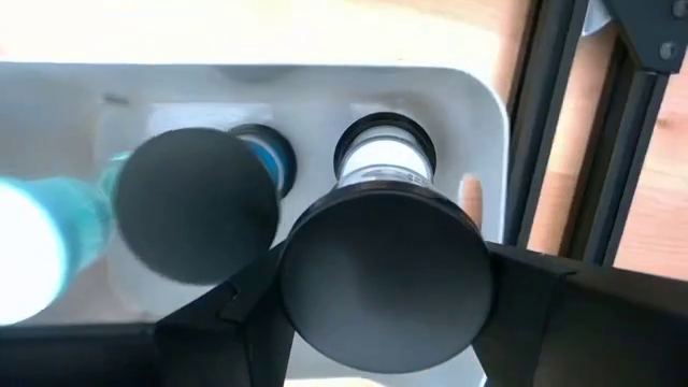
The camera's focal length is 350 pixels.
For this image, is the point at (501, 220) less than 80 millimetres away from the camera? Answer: No
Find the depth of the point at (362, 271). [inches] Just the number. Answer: 2.9
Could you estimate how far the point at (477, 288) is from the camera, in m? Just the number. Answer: 0.073
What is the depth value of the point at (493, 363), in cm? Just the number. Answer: 7.7
